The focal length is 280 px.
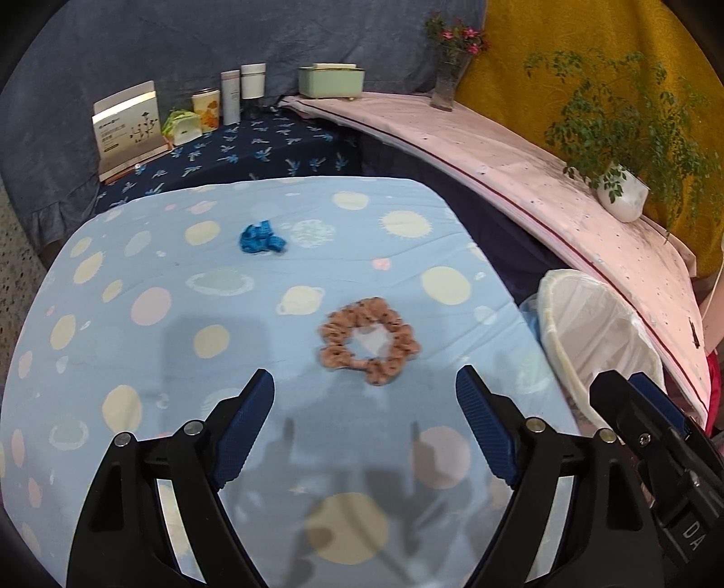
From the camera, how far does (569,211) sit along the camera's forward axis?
16.58 inches

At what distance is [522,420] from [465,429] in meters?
0.13

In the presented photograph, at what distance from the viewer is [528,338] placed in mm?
245

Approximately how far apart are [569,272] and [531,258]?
213mm

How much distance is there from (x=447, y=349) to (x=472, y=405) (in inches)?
5.43

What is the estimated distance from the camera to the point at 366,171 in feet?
2.62

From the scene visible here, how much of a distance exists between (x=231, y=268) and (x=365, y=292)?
139 millimetres

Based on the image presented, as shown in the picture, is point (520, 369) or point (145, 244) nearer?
point (520, 369)

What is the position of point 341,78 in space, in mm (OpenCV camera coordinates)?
(-67, -665, 670)

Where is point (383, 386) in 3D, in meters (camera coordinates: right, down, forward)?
(0.015, 0.070, 0.202)

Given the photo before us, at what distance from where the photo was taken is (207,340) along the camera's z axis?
20.7cm

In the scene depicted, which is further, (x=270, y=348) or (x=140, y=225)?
(x=140, y=225)

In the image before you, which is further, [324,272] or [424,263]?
[424,263]

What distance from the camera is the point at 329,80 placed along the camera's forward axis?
0.66 meters

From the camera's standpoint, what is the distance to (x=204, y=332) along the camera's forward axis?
8.30 inches

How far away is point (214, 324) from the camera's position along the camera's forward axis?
0.713 ft

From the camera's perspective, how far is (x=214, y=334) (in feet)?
0.69

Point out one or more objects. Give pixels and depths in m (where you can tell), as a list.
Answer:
- light blue planet-print table [181, 362]: 0.189 m
- brown scrunchie [369, 340]: 0.227 m
- crumpled blue scrap [261, 239]: 0.271 m
- dark blue patterned shelf [254, 149]: 0.555 m
- box [129, 129]
